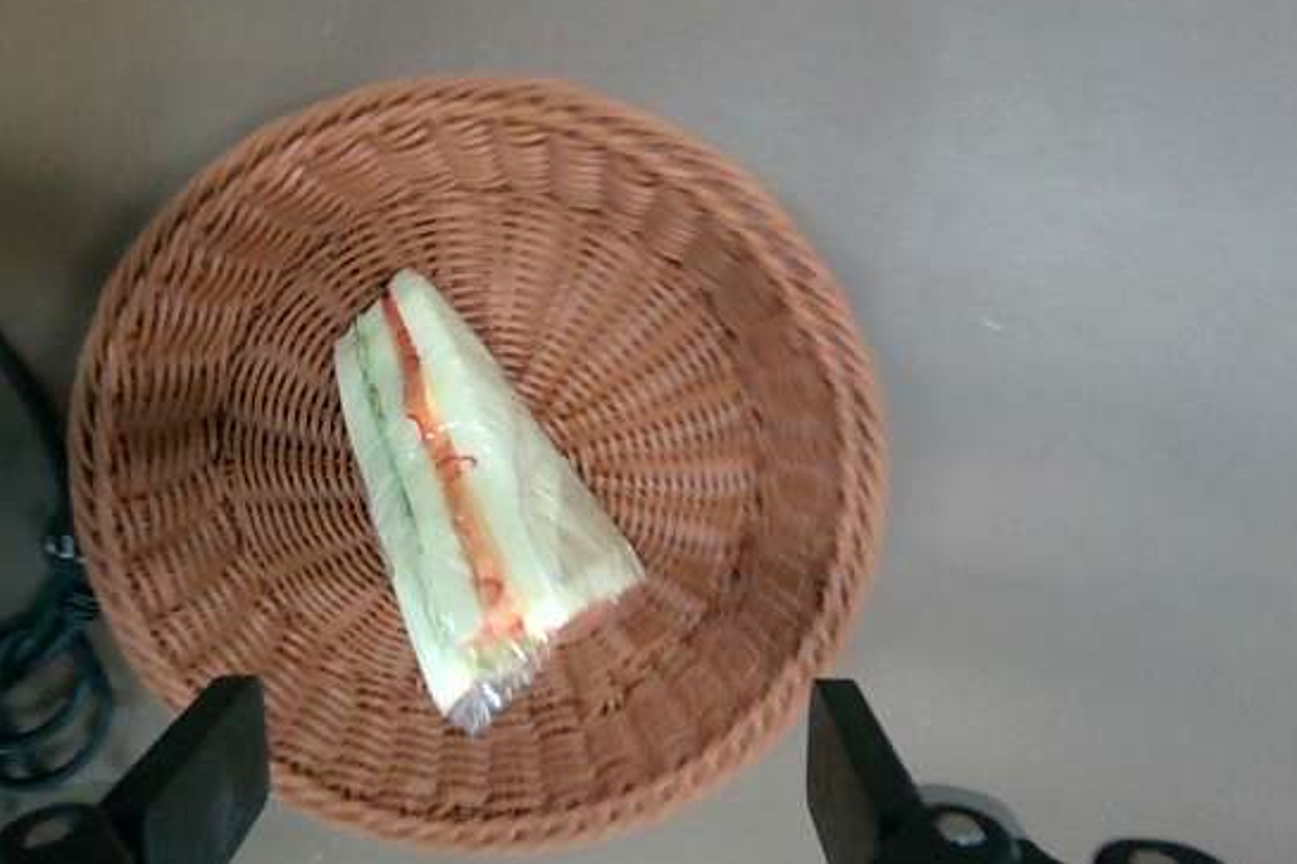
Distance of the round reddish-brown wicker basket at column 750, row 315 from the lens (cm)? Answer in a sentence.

The distance between the lens and the round reddish-brown wicker basket at column 750, row 315 is 34 centimeters.

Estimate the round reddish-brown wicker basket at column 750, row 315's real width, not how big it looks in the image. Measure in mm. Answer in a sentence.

For the round reddish-brown wicker basket at column 750, row 315, the width is 289 millimeters.

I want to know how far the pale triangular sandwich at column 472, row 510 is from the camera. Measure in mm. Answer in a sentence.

The pale triangular sandwich at column 472, row 510 has a depth from the camera of 283 millimeters.

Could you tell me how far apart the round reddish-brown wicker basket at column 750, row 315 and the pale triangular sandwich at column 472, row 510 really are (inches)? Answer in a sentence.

The 3D distance between the round reddish-brown wicker basket at column 750, row 315 and the pale triangular sandwich at column 472, row 510 comes to 5 inches.

